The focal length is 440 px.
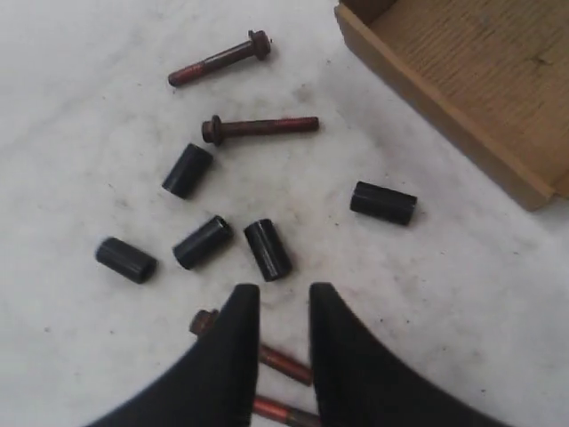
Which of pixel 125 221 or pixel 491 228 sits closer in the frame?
pixel 491 228

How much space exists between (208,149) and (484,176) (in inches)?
6.65

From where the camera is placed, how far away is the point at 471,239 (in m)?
0.238

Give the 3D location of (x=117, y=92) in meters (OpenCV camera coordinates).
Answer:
(-0.120, -0.072, 0.315)

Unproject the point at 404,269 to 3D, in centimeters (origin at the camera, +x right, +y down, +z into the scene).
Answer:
(6.6, 4.2, 24.2)

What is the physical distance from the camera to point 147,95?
30.8 centimetres

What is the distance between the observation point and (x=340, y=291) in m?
0.247

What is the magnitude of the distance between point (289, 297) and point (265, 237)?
38 mm

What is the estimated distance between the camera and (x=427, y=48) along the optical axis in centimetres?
26.9

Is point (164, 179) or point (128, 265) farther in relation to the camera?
point (164, 179)

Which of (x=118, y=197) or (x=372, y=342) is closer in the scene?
(x=372, y=342)

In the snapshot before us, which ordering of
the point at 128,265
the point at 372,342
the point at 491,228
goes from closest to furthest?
the point at 372,342
the point at 491,228
the point at 128,265

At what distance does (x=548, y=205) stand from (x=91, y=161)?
286 mm

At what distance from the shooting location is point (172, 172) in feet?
0.898

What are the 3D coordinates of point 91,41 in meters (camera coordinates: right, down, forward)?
(-0.147, -0.115, 0.332)

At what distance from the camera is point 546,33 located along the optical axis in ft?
0.837

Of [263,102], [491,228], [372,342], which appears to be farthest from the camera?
[263,102]

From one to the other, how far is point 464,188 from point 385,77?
0.080 metres

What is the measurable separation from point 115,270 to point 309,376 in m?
0.132

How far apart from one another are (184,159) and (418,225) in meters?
0.146

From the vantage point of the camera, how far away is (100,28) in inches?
13.13

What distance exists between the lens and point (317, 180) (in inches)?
10.45

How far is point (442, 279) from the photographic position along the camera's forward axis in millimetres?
237
